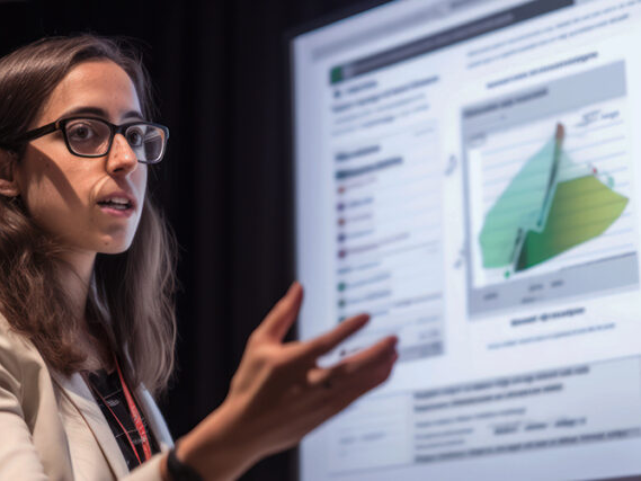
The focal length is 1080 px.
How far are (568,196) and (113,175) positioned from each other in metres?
1.11

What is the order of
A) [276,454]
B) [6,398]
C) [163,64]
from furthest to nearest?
[163,64]
[276,454]
[6,398]

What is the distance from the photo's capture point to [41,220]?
152cm

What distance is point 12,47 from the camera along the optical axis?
12.2 feet

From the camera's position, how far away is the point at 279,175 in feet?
10.5

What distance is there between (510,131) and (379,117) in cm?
40

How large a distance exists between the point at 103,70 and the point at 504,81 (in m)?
1.13

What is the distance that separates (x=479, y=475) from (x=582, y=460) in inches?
9.9

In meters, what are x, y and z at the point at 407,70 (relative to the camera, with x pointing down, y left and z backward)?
(-0.42, -0.21, -2.65)

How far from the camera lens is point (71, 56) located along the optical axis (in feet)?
5.14

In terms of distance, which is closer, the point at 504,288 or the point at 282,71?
the point at 504,288

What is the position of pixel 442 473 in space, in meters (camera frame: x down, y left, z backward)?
(0.51, -0.27, -2.35)

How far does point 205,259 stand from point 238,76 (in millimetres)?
573

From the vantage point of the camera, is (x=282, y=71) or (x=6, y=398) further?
(x=282, y=71)

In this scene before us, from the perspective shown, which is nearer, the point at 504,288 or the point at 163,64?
the point at 504,288

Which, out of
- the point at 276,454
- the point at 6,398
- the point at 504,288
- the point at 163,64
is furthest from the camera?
the point at 163,64

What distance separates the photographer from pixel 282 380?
984 millimetres

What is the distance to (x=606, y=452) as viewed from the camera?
6.86 feet

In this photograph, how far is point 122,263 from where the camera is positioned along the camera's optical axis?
5.89 feet

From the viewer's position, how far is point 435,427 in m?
2.38

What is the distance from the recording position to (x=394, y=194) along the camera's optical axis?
8.52 ft

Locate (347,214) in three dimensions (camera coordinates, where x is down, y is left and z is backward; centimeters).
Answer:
(-7, -7, -272)

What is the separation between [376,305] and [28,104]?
4.05 feet
